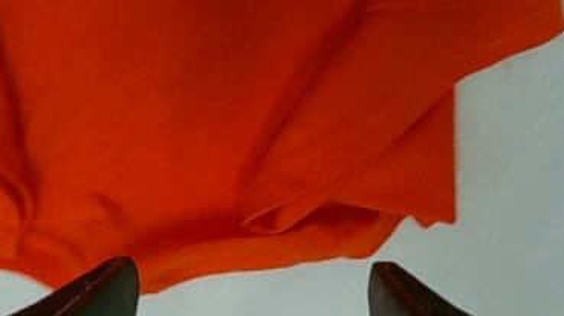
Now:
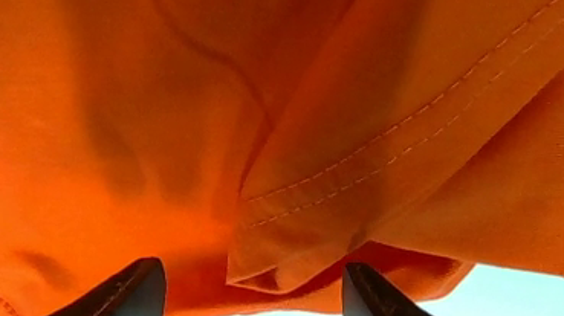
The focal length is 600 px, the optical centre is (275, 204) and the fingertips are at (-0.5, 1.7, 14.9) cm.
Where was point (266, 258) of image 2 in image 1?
[275, 198]
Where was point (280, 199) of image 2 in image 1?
[290, 158]
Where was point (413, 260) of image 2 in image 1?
[354, 214]
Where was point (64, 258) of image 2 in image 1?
[127, 202]
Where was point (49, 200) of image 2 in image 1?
[133, 152]
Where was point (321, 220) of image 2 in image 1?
[312, 172]
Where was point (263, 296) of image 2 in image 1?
[262, 235]
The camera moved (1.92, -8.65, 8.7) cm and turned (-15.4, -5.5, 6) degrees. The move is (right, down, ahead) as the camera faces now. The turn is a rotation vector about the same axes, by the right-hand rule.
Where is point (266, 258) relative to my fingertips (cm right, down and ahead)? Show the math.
Match in image 1: (275, 198)
Lens distortion: small
With the camera's turn undone = (275, 198) rotated by (15.4, 5.5, -6) degrees = (325, 29)
Disparity in y = 29 − 258 = -229 px
Pixels from centre = 29 − 204 = -175 px
Depth = (focal length × move down − pixels from centre × move ahead) ÷ disparity = (600 × (-8.65) − (-175) × 8.7) ÷ (-229) = (-5190 − (-1522.5)) ÷ (-229) = -3667.5 ÷ (-229) = 16.0 cm
Right of the camera = (x − centre x) × depth ÷ focal length = (266 − 275) × 16.0 ÷ 600 = -0.2 cm
Down from the camera = (y − centre y) × depth ÷ focal length = (258 − 204) × 16.0 ÷ 600 = 1.4 cm
Offset = (right, down, depth) − fingertips = (-0.2, 1.4, 16.0) − (-0.5, 1.7, 14.9) = (0.3, -0.3, 1.1) cm
If I closed now, would that point be between the fingertips? maybe
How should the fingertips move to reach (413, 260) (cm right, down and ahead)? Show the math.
Match in image 1: (354, 214)
Lens distortion: small
With the camera's turn undone = (354, 214) rotated by (15.4, 5.5, -6) degrees = (409, 36)
Disparity in y = 36 − 260 = -224 px
Pixels from centre = 36 − 204 = -168 px
Depth = (focal length × move down − pixels from centre × move ahead) ÷ disparity = (600 × (-8.65) − (-168) × 8.7) ÷ (-224) = (-5190 − (-1461.6)) ÷ (-224) = -3728.4 ÷ (-224) = 16.6 cm
Right of the camera = (x − centre x) × depth ÷ focal length = (413 − 275) × 16.6 ÷ 600 = 3.8 cm
Down from the camera = (y − centre y) × depth ÷ focal length = (260 − 204) × 16.6 ÷ 600 = 1.5 cm
Offset = (right, down, depth) − fingertips = (3.8, 1.5, 16.6) − (-0.5, 1.7, 14.9) = (4.3, -0.2, 1.7) cm
If I closed now, would that point be between the fingertips? maybe
